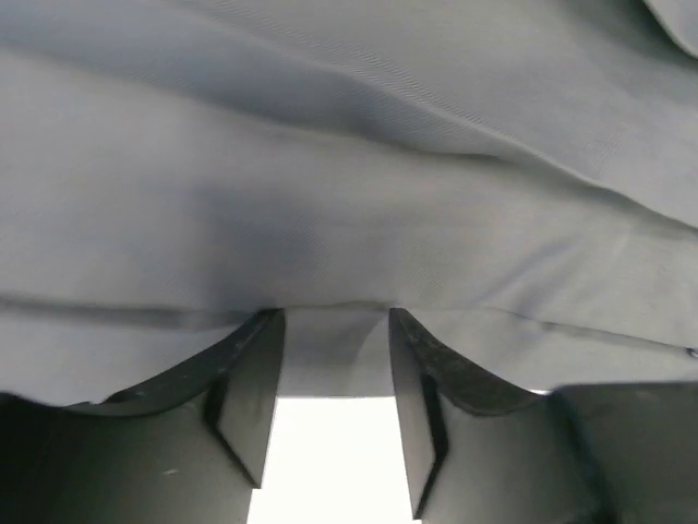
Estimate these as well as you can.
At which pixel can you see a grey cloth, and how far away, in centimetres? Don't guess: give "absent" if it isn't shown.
[349, 195], 13.4cm
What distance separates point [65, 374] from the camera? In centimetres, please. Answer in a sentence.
That's 12.7cm.
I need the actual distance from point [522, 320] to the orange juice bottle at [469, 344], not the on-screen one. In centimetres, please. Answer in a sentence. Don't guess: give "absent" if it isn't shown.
absent
